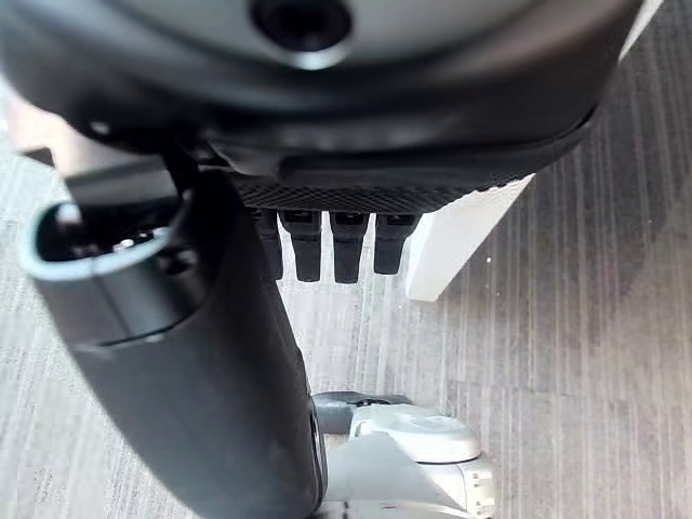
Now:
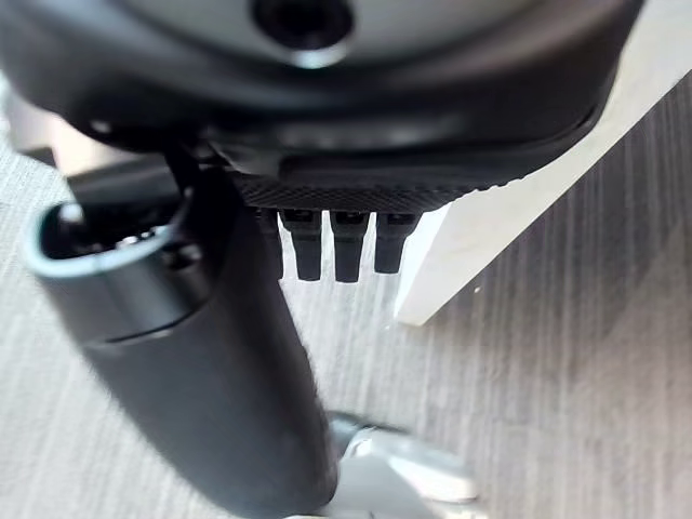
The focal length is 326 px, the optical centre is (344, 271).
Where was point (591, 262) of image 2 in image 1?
[604, 220]
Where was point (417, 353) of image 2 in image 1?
[431, 329]
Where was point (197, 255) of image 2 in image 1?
on the gripper
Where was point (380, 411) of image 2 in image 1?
[399, 391]
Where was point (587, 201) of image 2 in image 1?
[595, 156]
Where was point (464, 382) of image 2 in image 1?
[481, 354]
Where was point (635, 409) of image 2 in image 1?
[660, 366]
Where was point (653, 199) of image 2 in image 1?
[664, 149]
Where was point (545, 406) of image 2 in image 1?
[566, 371]
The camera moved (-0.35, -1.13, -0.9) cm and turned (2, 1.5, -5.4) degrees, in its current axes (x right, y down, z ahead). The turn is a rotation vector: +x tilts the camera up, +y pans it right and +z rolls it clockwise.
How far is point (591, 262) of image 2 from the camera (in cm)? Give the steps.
Match in image 1: (604, 220)
Lens distortion: small
Corrected for the turn = (604, 220) rotated by (-2, -1.5, 5.4) degrees = (592, 256)
Parallax in y = 256 - 262 = -6 px, too small to triangulate
Estimated depth ≈ 67.1 cm
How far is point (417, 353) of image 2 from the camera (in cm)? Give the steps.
Match in image 1: (431, 329)
Lens distortion: small
Corrected for the turn = (431, 329) rotated by (-2, -1.5, 5.4) degrees = (416, 348)
Parallax in y = 348 - 353 = -5 px, too small to triangulate
Estimated depth ≈ 64.2 cm
